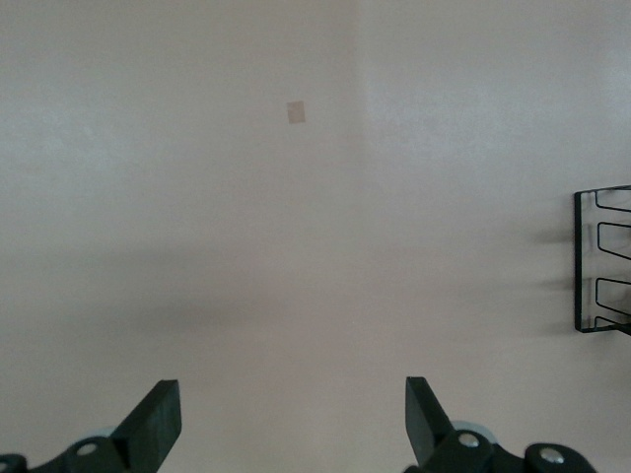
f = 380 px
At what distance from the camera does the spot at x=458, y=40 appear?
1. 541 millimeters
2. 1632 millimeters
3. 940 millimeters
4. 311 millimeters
1.

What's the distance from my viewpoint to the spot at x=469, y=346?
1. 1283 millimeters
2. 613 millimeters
2.

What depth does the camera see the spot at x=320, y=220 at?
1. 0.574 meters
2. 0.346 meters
1.

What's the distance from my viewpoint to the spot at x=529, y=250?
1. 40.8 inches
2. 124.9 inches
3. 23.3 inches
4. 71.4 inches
3.

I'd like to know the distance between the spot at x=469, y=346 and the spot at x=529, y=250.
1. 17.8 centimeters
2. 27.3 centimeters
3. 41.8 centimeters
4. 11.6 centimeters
1.

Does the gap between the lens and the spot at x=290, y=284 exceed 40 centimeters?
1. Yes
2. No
1.

